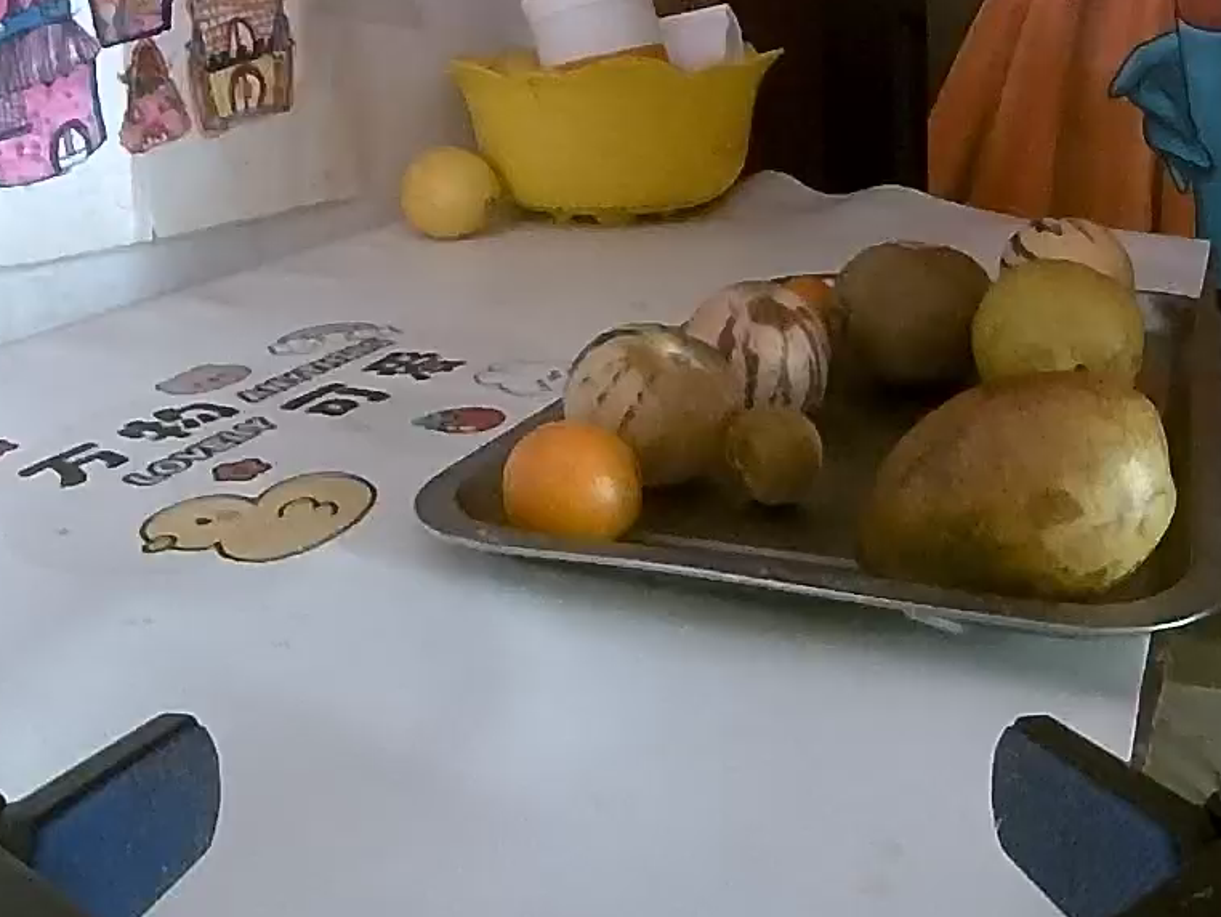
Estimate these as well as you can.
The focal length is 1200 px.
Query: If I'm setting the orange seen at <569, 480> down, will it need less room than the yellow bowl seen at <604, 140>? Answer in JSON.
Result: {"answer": "yes"}
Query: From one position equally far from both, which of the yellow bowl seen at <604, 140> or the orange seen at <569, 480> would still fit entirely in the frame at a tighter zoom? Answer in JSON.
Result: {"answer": "the orange"}
